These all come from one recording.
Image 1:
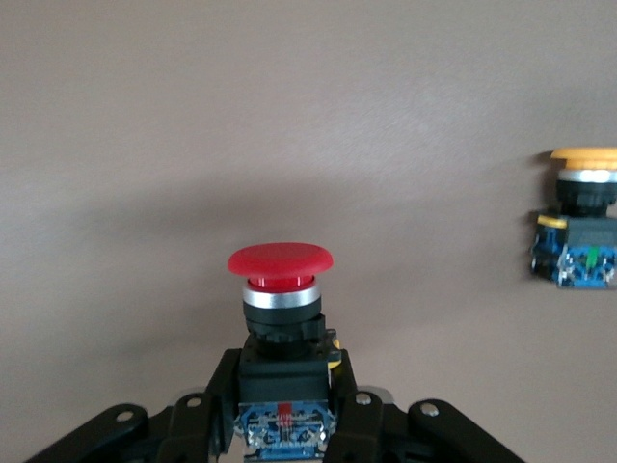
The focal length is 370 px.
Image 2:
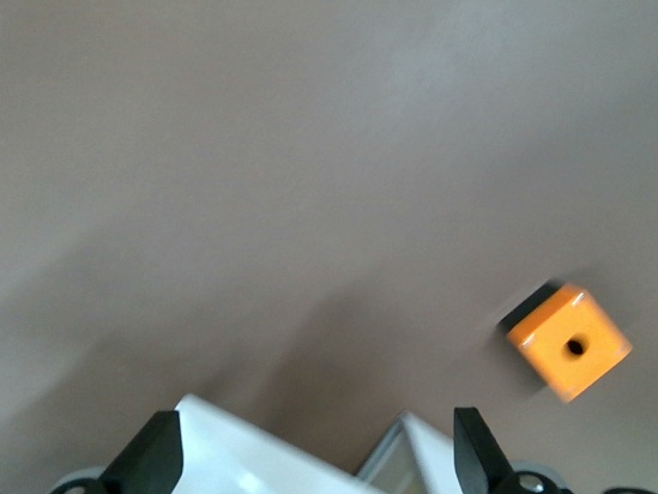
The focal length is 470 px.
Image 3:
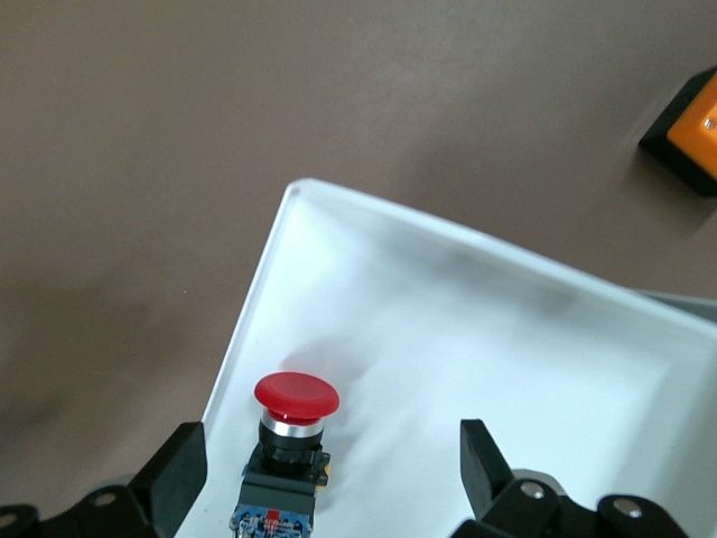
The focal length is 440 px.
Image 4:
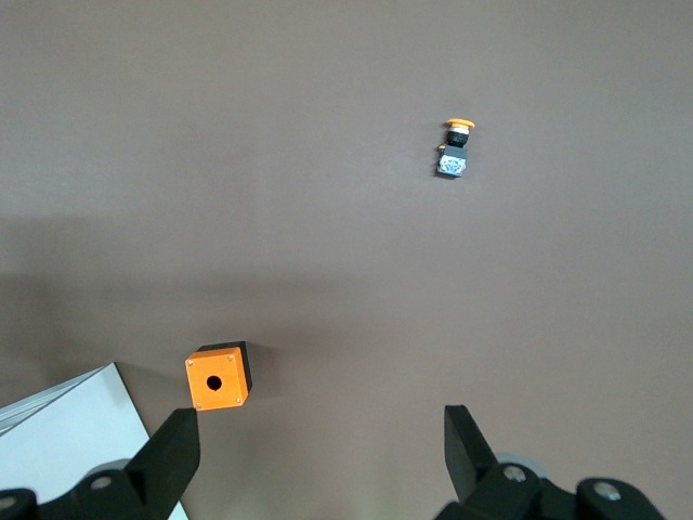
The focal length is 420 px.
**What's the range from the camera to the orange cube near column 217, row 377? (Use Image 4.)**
602 millimeters

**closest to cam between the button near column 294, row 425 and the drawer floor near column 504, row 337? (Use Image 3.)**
the button

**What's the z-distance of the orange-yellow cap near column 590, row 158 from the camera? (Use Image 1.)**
193 millimeters

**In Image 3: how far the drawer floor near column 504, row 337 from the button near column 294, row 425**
109 millimeters

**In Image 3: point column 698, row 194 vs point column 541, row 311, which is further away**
point column 698, row 194

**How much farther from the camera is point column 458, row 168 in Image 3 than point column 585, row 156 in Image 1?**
161 millimeters

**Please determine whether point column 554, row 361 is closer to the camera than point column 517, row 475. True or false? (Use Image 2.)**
false

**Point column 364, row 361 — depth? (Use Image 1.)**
239 millimeters

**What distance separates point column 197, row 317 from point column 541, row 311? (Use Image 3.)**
267 millimeters

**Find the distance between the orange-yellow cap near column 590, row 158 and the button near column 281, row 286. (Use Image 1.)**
179 millimeters

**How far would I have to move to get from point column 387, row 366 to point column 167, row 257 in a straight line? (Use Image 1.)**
155 millimeters

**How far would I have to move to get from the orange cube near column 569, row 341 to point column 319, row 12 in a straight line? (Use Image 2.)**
391 millimeters

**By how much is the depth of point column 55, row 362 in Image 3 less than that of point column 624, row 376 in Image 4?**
298 millimeters

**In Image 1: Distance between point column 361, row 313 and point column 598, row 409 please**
173 millimeters

